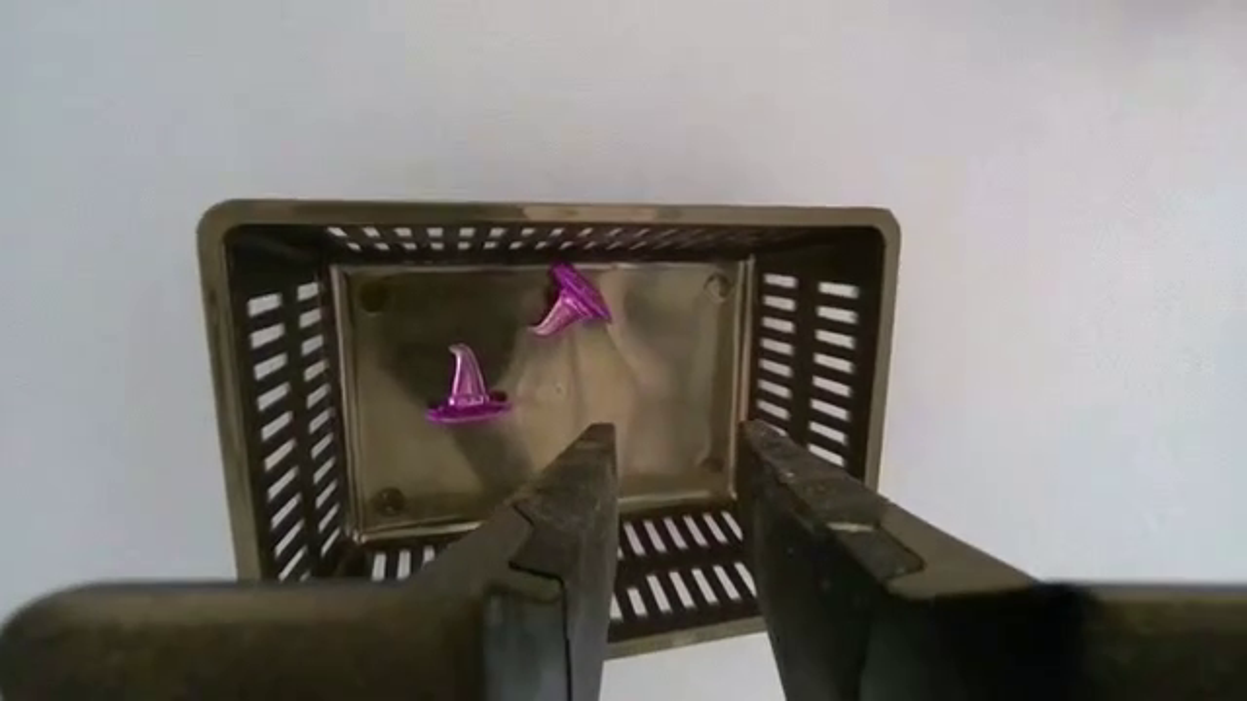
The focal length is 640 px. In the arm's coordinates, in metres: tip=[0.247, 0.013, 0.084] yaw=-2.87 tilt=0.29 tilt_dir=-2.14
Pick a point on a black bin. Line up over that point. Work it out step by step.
Black bin: at (273, 390)
Spot straight below the gripper: (595, 364)
Offset right in the image: about -0.079 m
Offset up in the image: about 0.004 m
Image right, in the arm's axes = (cos(yaw), sin(yaw)) = (cos(-2.87), sin(-2.87)) = (-0.963, -0.268)
Image up, in the arm's axes = (-sin(yaw), cos(yaw)) = (0.268, -0.963)
Move = offset right * image right + offset up * image up = -0.079 * (-0.963, -0.268) + 0.004 * (0.268, -0.963) = (0.077, 0.017) m
New position = tip + move = (0.247, 0.013) + (0.077, 0.017) = (0.324, 0.030) m
Length of the move = sqrt(0.077^2 + 0.017^2) = 0.079 m
Already lined up (within 0.02 m)? 0.079 >= 0.02, so no
